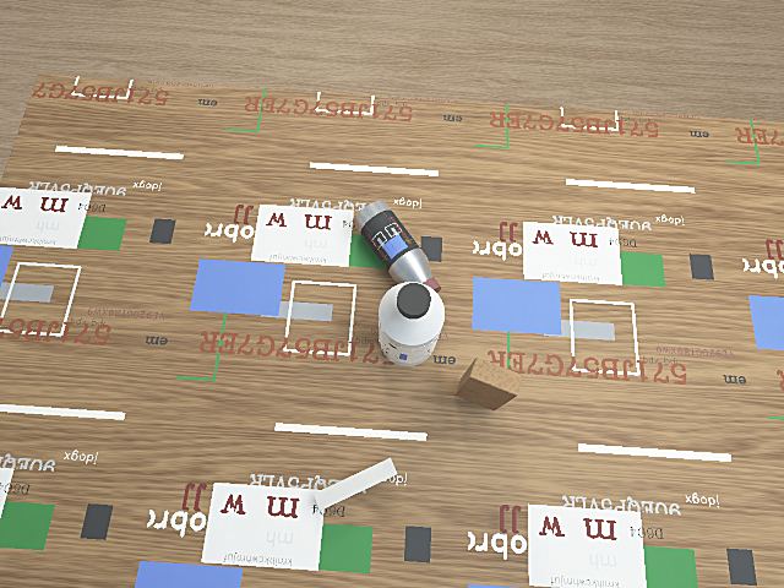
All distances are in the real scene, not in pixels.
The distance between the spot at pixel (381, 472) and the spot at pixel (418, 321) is 0.17m.
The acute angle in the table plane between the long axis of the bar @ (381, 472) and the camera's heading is 63 deg.
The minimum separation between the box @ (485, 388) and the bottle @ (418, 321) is 0.04m.
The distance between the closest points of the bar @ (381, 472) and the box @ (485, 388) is 0.10m.
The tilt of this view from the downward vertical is 19 deg.
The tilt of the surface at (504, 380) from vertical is 90 deg.
